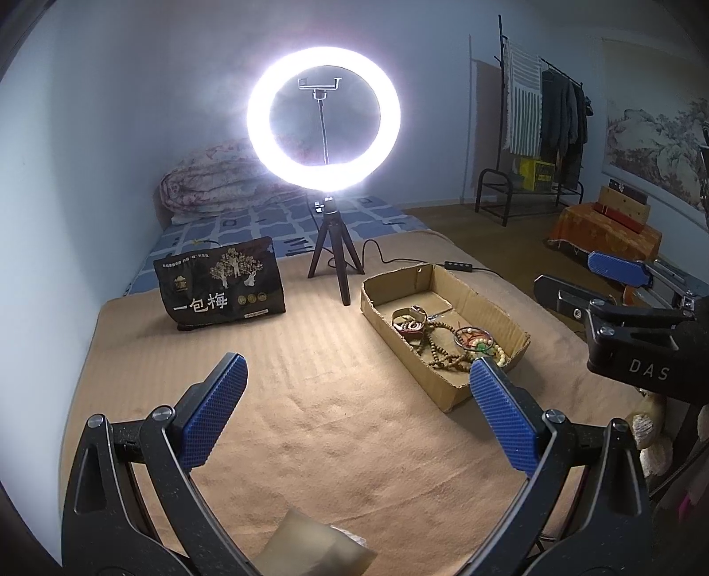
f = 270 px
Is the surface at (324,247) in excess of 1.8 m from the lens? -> No.
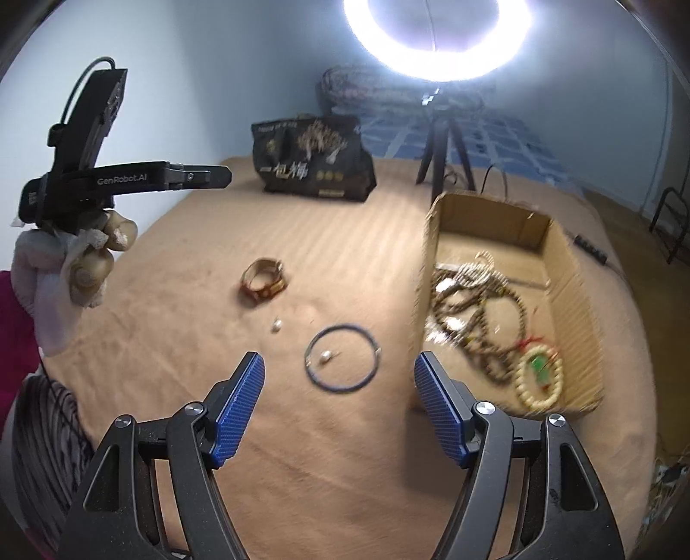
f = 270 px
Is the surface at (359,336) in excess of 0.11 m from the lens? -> Yes.
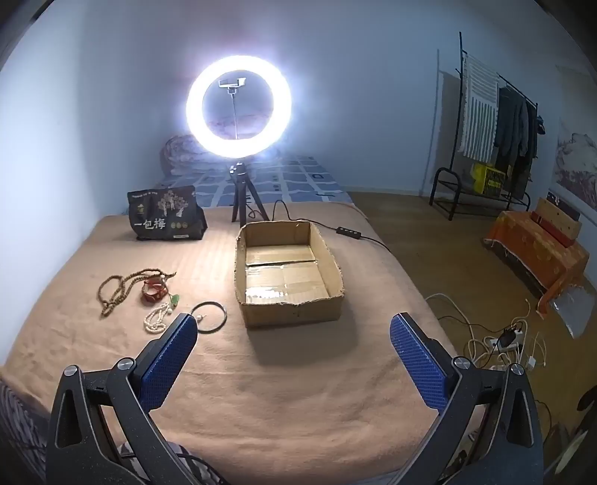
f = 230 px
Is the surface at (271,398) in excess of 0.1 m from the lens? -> Yes.
